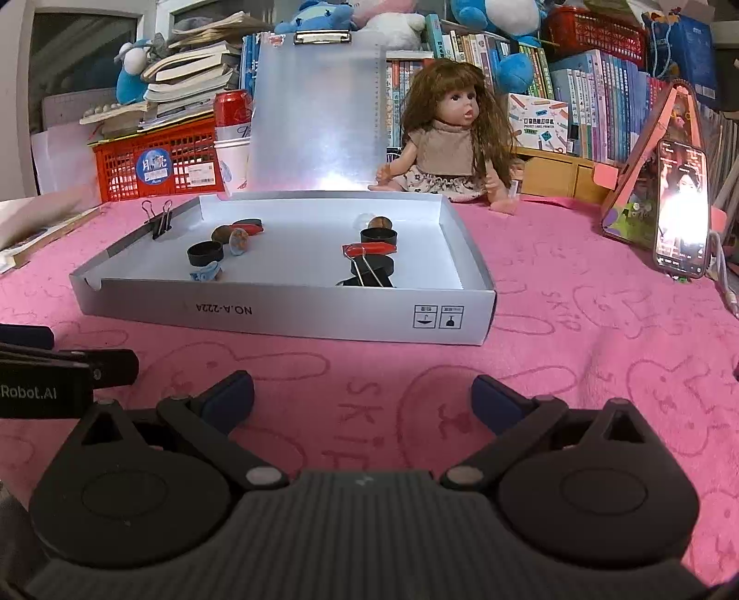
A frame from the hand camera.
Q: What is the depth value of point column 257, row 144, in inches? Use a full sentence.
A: The estimated depth of point column 257, row 144 from the camera is 20.0 inches.
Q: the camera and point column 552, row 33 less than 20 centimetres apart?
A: no
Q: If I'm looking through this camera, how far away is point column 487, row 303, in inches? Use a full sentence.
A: The depth of point column 487, row 303 is 6.9 inches.
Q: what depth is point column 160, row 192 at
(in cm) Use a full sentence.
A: The distance from the camera to point column 160, row 192 is 61.0 centimetres.
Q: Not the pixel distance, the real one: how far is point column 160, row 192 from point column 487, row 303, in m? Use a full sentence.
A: The 3D distance between point column 160, row 192 and point column 487, row 303 comes to 0.694 metres.
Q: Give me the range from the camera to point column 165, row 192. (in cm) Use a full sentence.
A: Measured from the camera, point column 165, row 192 is 61.0 centimetres away.
